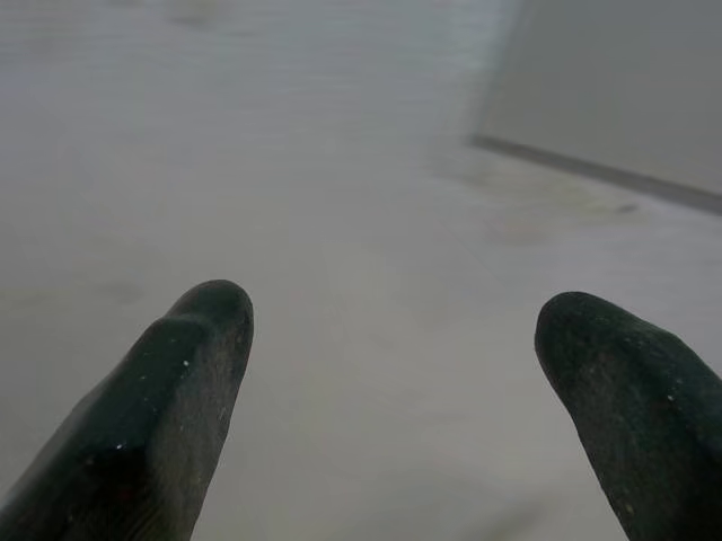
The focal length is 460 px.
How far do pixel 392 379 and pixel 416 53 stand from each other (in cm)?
20.7

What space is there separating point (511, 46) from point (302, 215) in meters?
0.14

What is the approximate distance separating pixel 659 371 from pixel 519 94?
0.18 metres

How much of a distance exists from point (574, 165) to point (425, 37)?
95 millimetres

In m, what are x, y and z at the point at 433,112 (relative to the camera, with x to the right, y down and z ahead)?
(0.032, -0.077, 0.226)

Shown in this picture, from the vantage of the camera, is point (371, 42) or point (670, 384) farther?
point (371, 42)

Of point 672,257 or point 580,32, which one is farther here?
point 672,257

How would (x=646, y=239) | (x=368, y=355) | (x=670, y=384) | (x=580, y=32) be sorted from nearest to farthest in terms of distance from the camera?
(x=670, y=384)
(x=580, y=32)
(x=646, y=239)
(x=368, y=355)

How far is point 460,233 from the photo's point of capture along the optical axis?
0.26m

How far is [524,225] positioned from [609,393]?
0.607ft

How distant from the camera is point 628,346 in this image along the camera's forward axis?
0.07 m

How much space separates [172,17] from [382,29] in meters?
0.10

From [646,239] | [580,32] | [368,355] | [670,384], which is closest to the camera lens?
[670,384]

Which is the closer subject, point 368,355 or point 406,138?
point 406,138

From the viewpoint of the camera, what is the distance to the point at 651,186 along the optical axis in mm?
229

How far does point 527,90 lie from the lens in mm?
214

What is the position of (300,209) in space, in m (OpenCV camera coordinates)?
(-0.038, -0.034, 0.264)

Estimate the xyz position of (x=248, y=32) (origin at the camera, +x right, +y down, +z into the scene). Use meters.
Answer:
(-0.057, -0.112, 0.219)

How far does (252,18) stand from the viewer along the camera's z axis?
0.22 meters

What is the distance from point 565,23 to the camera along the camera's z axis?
0.649ft

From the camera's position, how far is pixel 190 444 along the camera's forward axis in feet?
0.22

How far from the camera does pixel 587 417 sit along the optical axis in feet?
0.28

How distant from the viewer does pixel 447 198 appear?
0.25 meters
